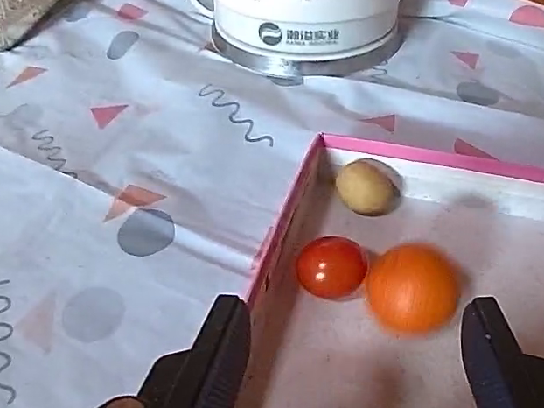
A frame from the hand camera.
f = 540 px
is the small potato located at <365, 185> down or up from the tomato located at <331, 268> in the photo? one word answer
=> up
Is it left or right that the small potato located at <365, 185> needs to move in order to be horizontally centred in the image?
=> left
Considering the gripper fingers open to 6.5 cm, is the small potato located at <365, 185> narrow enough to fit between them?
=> yes
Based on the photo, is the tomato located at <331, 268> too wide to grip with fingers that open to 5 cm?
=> no
